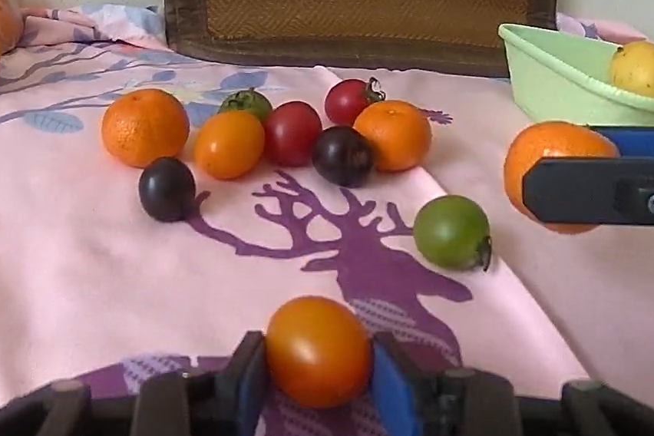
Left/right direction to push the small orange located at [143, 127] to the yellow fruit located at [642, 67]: right.
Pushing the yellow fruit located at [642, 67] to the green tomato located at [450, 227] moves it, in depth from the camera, closer
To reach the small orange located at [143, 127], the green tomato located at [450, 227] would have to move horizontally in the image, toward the left.
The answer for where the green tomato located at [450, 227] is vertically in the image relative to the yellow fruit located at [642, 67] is down.
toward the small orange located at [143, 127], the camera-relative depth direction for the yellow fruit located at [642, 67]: closer
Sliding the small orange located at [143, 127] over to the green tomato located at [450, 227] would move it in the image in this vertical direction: down.
